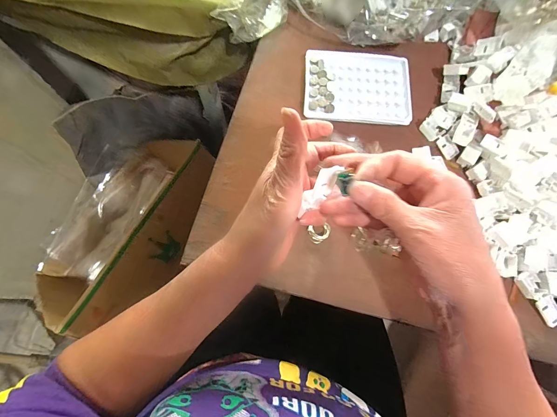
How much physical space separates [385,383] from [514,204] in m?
0.340

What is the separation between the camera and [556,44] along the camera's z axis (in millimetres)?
310

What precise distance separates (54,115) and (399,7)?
74.3 centimetres

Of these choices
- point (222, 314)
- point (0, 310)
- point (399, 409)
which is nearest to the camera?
point (222, 314)

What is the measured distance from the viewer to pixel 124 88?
100.6 centimetres

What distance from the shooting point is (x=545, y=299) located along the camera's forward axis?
0.303 m

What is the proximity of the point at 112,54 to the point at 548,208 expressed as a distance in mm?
686

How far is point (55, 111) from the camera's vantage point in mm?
679

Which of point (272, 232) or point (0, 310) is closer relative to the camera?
point (272, 232)

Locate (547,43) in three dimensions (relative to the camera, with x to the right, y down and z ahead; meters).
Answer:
(0.288, -0.177, 0.314)

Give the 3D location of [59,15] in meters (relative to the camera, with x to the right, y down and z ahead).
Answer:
(-0.353, -0.311, 0.473)

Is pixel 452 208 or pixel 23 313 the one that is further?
pixel 23 313

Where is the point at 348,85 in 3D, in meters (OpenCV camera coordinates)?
(0.089, -0.156, 0.372)

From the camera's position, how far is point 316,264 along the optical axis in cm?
31.3

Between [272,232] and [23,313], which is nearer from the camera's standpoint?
[272,232]

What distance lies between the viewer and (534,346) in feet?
0.985

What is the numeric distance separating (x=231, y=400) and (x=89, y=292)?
1.355ft

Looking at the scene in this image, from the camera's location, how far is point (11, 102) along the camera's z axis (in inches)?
23.25

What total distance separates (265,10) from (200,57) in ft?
0.429

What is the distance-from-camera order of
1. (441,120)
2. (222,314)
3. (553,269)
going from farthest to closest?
(441,120) > (553,269) > (222,314)

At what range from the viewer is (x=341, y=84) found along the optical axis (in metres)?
0.371

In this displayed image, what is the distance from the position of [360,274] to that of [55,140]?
76.5 cm

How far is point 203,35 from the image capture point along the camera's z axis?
16.25 inches
